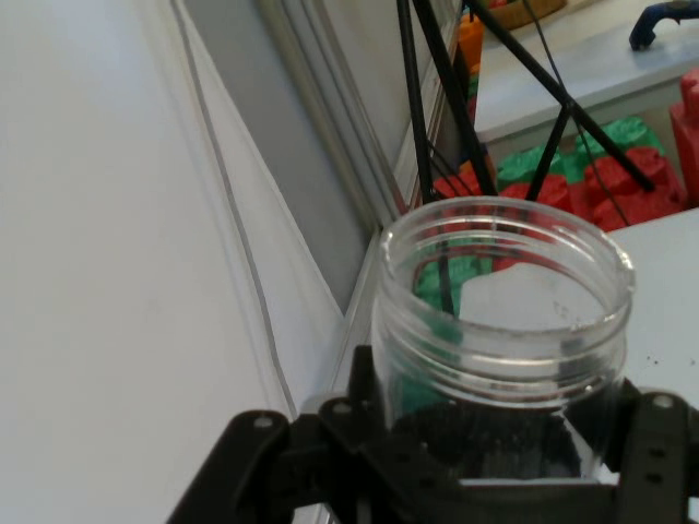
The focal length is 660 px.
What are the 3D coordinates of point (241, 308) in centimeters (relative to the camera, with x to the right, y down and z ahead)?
(-12.5, 5.3, 77.1)

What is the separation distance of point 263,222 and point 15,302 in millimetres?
407

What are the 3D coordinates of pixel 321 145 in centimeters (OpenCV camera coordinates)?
(-4.7, -20.2, 113.5)

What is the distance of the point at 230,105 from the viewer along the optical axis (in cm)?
87.6

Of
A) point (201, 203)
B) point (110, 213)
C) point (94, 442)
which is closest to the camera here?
point (94, 442)

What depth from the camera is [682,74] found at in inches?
48.86

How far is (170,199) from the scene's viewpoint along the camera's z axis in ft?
2.319

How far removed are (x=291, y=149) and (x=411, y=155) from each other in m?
0.542

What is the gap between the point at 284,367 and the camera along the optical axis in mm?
813

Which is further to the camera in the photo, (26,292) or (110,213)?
(110,213)

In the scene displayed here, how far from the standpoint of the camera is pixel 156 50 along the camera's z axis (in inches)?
29.75

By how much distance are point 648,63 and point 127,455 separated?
1197mm

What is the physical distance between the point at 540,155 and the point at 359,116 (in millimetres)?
379

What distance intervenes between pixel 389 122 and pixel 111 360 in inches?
43.63

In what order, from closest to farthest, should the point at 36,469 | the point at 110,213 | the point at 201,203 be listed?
the point at 36,469 → the point at 110,213 → the point at 201,203

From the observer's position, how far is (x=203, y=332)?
2.274ft

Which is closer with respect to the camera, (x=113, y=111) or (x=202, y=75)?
(x=113, y=111)

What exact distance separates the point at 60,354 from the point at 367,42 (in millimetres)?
1245

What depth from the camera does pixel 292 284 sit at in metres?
0.895

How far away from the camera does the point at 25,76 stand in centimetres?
57.0

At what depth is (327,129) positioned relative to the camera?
3.747 ft

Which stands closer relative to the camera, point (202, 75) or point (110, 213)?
point (110, 213)

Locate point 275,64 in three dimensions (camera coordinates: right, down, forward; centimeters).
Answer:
(-11.6, -31.5, 105.4)
